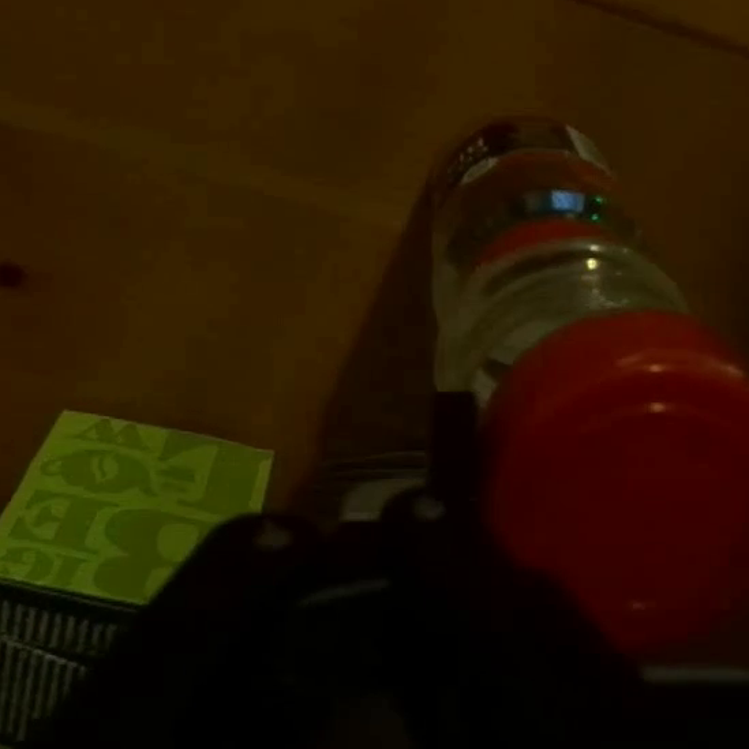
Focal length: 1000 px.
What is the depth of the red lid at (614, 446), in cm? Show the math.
True size ≈ 5.2 cm
Edges: (530, 351), (748, 597)
Apparent size = √((748 − 530)² + (597 − 351)²) = 329 px
Distance = focal length × true size / apparent size = 1000 × 5.2 / 329 = 15.8 cm
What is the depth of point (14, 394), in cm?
31.6
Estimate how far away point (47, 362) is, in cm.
31.1
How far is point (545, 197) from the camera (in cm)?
22.7
